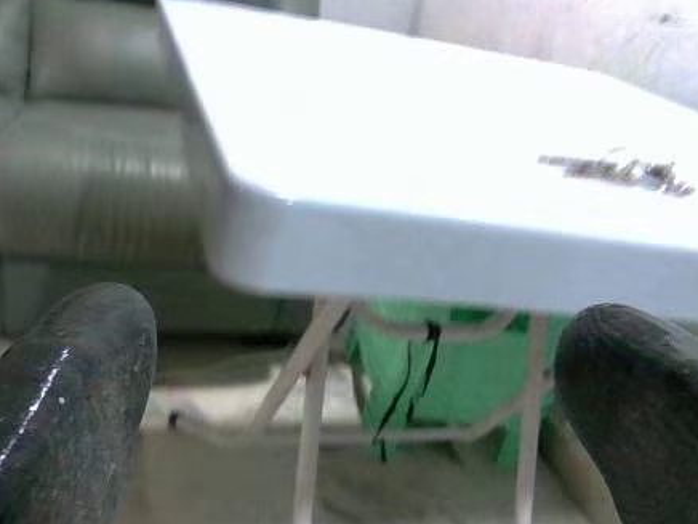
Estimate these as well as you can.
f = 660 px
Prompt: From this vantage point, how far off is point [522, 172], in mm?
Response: 391mm

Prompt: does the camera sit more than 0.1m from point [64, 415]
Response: no

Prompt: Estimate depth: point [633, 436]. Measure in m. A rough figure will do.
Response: 0.08m

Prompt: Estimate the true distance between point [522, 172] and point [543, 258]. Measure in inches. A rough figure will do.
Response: 4in

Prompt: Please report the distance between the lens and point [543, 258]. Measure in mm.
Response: 311mm

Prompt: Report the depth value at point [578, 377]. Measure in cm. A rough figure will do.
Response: 10cm

